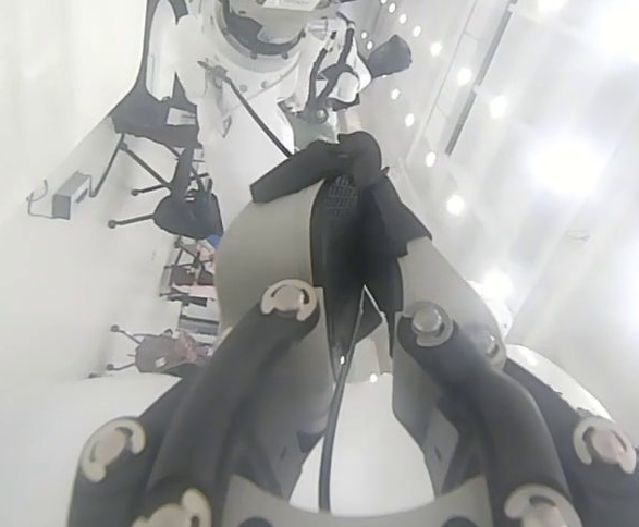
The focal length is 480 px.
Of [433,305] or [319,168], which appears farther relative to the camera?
[319,168]

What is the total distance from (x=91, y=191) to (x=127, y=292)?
1.728m

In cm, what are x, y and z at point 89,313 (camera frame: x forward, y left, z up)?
(359.2, 153.8, -29.0)

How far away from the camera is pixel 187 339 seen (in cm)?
450.5

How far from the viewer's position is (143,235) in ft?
14.807

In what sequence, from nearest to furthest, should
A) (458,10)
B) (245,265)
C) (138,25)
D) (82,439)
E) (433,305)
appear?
(433,305)
(245,265)
(82,439)
(138,25)
(458,10)

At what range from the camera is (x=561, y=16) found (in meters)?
4.664

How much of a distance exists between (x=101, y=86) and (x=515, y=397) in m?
0.671

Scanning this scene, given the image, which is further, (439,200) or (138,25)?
(439,200)

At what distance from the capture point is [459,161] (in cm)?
627.8

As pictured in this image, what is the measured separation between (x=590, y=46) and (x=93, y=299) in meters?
4.910

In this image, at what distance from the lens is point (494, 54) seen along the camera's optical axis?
573.3 cm

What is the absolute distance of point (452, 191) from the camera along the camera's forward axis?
6.177 metres

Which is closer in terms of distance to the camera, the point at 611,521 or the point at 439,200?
the point at 611,521

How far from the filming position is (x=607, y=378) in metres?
4.170

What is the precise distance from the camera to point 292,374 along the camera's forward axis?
9.3 centimetres

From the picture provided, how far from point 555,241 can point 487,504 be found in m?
5.275

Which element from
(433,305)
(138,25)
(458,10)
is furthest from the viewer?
(458,10)

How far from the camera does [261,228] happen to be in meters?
0.121

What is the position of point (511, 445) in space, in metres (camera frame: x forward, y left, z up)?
(0.071, -0.028, -0.025)

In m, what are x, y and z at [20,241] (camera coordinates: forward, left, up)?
(2.225, 1.255, 0.125)

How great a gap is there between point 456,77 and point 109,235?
194.40 inches

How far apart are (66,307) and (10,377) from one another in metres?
0.614
